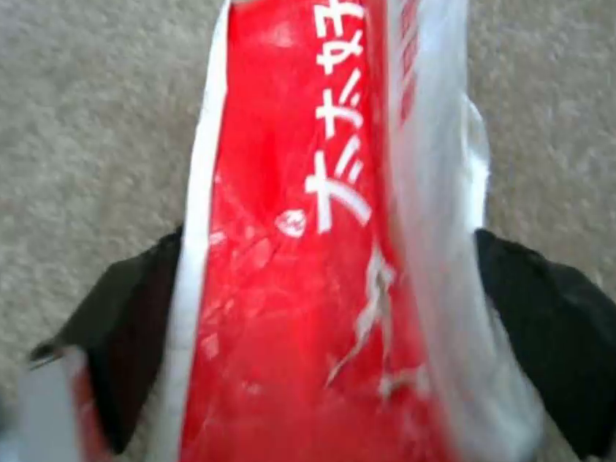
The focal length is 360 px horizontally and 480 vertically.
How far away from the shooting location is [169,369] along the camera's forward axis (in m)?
0.10

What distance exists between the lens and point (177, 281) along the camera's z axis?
0.359 ft

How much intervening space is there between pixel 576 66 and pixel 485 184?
0.230ft

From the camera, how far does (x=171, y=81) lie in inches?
5.64

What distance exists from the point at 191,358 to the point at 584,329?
10.0 cm

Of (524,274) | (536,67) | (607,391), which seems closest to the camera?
(607,391)

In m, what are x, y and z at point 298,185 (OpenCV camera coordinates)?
(-0.003, -0.011, 0.118)

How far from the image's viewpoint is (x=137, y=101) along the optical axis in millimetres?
139

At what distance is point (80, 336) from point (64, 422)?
0.053 ft

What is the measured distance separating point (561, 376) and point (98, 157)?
0.503 feet

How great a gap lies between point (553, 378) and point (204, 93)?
0.427 ft

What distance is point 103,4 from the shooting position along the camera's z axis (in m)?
0.16

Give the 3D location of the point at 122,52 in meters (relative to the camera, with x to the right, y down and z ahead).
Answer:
(-0.078, -0.056, 0.148)

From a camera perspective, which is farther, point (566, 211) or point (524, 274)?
point (566, 211)

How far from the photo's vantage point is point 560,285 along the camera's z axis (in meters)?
0.09

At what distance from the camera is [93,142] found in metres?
0.13

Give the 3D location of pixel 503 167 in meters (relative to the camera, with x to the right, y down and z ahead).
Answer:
(0.072, -0.017, 0.133)

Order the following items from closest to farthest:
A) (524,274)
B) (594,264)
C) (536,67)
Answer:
(524,274), (594,264), (536,67)

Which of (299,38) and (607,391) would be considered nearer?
(607,391)

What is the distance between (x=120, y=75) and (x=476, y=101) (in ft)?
0.47

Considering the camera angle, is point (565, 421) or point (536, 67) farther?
point (536, 67)

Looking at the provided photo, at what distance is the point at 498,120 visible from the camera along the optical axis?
5.54 inches

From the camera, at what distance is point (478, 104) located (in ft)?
0.47
